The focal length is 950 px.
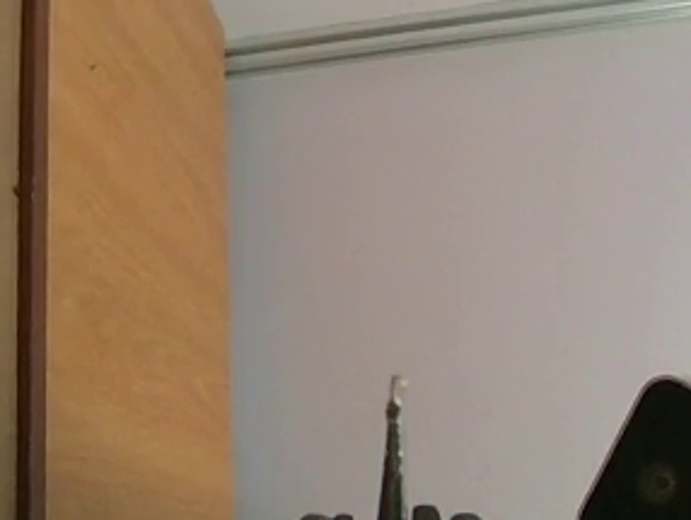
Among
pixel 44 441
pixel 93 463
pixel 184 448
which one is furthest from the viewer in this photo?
pixel 184 448

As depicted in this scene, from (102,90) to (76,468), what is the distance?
0.751ft

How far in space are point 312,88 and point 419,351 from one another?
0.28m

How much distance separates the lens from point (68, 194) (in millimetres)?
518

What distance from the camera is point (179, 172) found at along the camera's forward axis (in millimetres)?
720

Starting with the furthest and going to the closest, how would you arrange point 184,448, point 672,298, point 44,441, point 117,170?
point 672,298 → point 184,448 → point 117,170 → point 44,441

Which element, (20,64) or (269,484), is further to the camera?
(269,484)

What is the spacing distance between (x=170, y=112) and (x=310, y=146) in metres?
0.21

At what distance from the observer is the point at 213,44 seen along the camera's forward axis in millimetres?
861

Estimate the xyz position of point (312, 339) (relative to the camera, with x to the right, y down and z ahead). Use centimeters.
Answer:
(-2.8, 7.0, 83.8)

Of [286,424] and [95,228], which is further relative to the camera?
[286,424]

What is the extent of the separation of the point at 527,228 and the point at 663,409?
66.1 centimetres

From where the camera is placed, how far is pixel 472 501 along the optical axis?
77.3cm

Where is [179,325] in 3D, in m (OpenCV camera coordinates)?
(-0.117, 0.046, 0.681)

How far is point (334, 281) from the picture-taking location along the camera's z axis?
0.85 m

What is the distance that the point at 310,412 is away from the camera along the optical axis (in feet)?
2.68

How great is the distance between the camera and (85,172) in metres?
0.54

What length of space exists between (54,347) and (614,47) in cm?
62.0

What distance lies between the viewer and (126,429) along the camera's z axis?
0.56 metres

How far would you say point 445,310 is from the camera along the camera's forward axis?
2.723 ft

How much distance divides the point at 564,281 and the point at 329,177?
0.24 meters

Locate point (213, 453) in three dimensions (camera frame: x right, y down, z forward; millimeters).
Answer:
(-99, 146, 727)

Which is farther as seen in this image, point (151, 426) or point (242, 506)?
point (242, 506)
